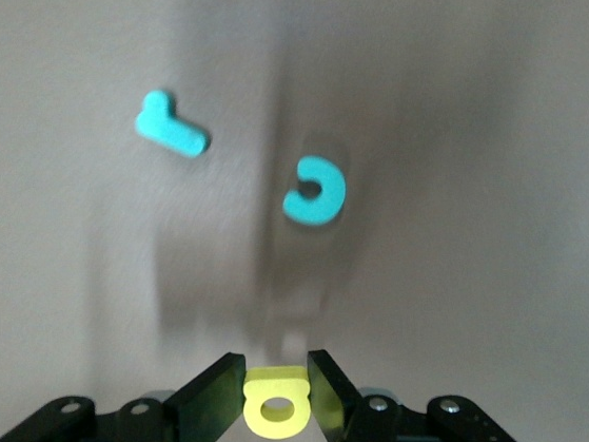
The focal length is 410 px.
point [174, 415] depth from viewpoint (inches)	4.4
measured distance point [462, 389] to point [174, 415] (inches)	5.3
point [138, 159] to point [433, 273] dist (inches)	5.1
